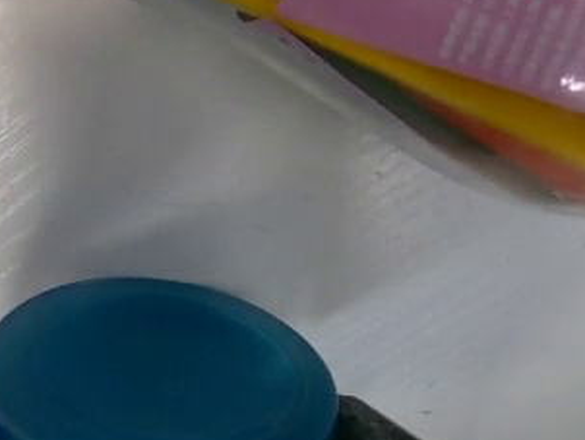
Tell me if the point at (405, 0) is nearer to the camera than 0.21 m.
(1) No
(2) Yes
(2)

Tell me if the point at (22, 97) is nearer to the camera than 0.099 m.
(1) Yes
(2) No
(2)

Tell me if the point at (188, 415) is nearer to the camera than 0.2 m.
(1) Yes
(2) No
(1)

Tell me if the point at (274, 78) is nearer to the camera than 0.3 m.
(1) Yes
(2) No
(1)

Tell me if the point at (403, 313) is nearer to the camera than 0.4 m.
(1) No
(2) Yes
(2)

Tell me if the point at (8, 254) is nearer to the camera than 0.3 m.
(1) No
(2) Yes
(2)

